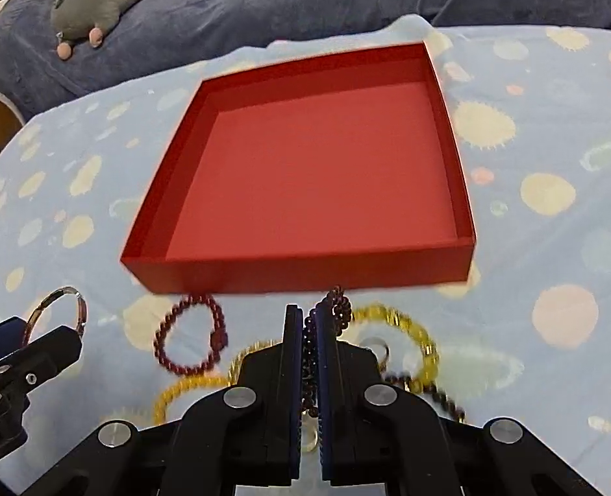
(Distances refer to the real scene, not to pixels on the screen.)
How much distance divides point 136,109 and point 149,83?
2.82 inches

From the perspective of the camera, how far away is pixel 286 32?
84.9cm

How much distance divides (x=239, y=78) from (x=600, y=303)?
0.395 metres

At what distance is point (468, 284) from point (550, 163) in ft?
0.458

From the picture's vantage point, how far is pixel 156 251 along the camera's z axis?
1.044 feet

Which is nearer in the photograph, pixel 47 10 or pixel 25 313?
pixel 25 313

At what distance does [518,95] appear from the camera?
0.342 metres

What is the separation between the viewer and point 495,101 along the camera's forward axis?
0.343m

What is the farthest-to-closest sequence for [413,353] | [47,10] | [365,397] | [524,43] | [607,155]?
[47,10], [524,43], [607,155], [413,353], [365,397]

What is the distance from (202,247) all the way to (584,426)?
0.308 meters

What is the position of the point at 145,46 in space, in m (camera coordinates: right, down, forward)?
(-0.434, -0.534, 0.921)

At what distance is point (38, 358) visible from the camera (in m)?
0.144

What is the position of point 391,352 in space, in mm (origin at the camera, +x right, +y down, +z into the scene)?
(53, 65, 240)

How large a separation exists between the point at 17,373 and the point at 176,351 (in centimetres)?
15.2

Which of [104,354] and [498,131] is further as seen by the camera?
[498,131]

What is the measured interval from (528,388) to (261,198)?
25.5cm

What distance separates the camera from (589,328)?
207 mm

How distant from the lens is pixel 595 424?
0.174 metres

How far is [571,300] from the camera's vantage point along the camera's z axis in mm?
221

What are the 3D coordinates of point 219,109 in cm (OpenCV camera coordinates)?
(-9.9, -15.7, 43.6)

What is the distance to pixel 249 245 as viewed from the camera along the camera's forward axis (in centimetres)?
31.7

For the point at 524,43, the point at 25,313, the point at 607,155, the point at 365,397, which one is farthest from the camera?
the point at 524,43
